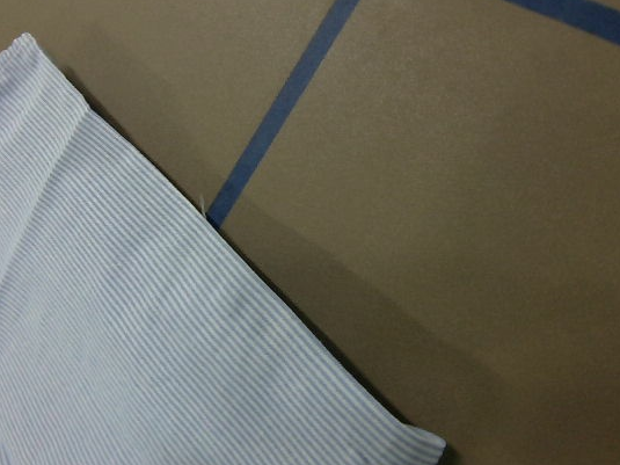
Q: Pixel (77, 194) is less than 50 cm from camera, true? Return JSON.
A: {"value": true}
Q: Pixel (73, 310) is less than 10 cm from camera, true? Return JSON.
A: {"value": false}
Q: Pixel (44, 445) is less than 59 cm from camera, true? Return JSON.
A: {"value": true}
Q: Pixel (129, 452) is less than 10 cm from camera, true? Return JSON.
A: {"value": false}
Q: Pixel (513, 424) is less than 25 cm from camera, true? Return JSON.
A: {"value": true}
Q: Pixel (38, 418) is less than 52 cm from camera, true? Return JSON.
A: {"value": true}
